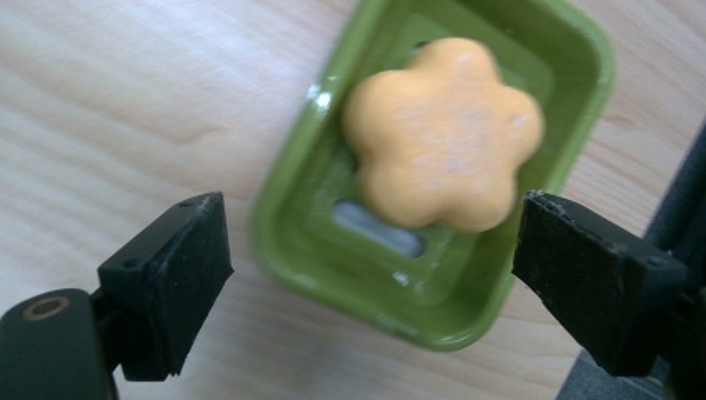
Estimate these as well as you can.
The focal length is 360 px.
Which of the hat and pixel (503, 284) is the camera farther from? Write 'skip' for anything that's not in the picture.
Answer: skip
Seen from the camera, which is farther off, pixel (488, 152) or pixel (618, 124)?
Answer: Pixel (618, 124) lies farther out.
Could you estimate how far the orange flower-shaped soap is from the camera? Write 'skip' for anything that's not in the picture.
Answer: Close to 11.1 cm.
